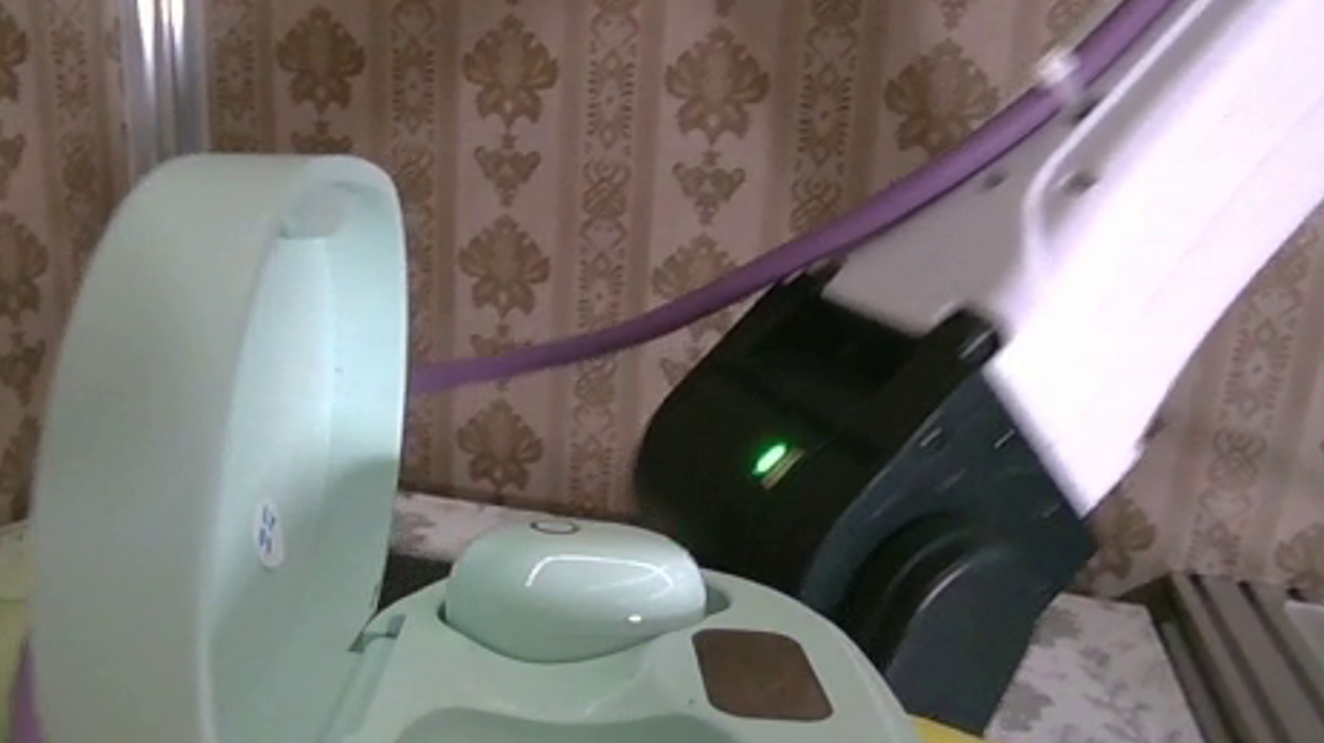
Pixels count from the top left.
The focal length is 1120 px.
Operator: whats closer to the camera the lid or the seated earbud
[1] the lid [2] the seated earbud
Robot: 1
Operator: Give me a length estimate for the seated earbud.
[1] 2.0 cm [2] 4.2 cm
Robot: 1
